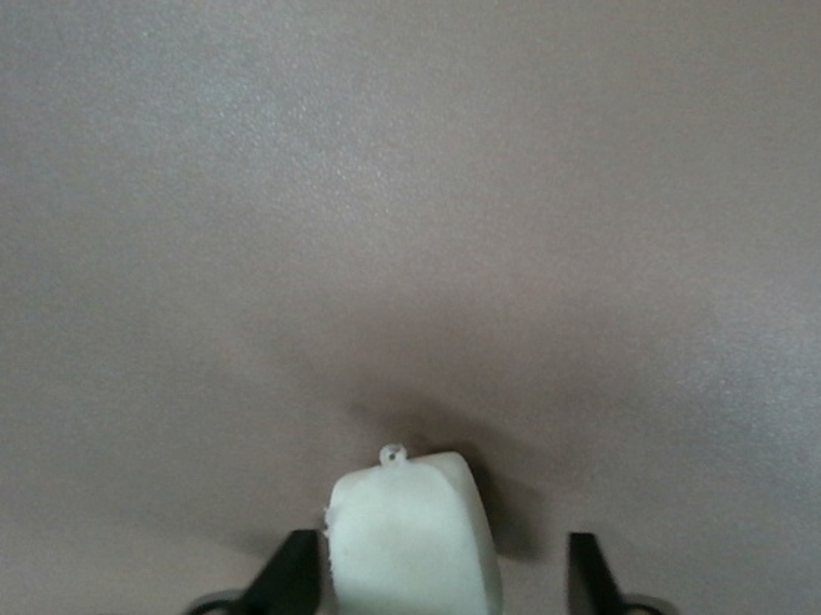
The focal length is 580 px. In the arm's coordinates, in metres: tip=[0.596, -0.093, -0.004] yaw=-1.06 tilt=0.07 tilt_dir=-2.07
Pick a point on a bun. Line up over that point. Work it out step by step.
Bun: pixel (417, 593)
Spot straight below the gripper: (442, 577)
Error right in the picture ≈ -0.005 m
Error up in the picture ≈ 0.014 m, ignoring height (the point only appears below the landing spot because of the viewpoint)
Picture right, in the arm's axes = (cos(yaw), sin(yaw)) = (cos(-1.06), sin(-1.06)) = (0.489, -0.872)
Picture up, in the arm's axes = (-sin(yaw), cos(yaw)) = (0.872, 0.489)
Move = error right × picture right + error up × picture up = -0.005 × (0.489, -0.872) + 0.014 × (0.872, 0.489) = (0.010, 0.011) m
Target = tip + move = (0.596, -0.093) + (0.010, 0.011) = (0.606, -0.082) m
Distance to move = √(0.010² + 0.011²) = 0.015 m
Lined up before the move (within 0.02 m)? 0.015 < 0.02, so yes
